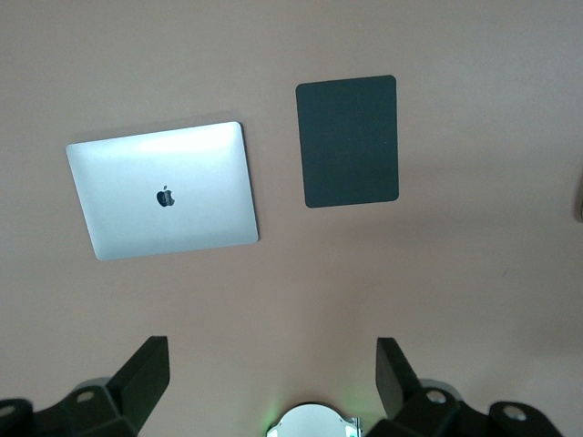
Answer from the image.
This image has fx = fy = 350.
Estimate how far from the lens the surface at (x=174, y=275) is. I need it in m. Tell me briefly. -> The camera sees the surface at (x=174, y=275) at a depth of 0.660 metres.
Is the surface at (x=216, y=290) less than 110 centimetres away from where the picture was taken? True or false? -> True
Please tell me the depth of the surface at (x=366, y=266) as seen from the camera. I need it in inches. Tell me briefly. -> The surface at (x=366, y=266) is at a depth of 25.7 inches.
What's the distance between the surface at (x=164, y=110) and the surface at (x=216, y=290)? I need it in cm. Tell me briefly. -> The surface at (x=164, y=110) and the surface at (x=216, y=290) sit about 33.4 centimetres from each other.
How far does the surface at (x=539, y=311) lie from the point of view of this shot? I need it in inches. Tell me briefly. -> The range from the camera to the surface at (x=539, y=311) is 26.4 inches.
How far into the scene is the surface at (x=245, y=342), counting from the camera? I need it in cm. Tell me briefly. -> From where the picture was taken, the surface at (x=245, y=342) is about 69.3 centimetres away.
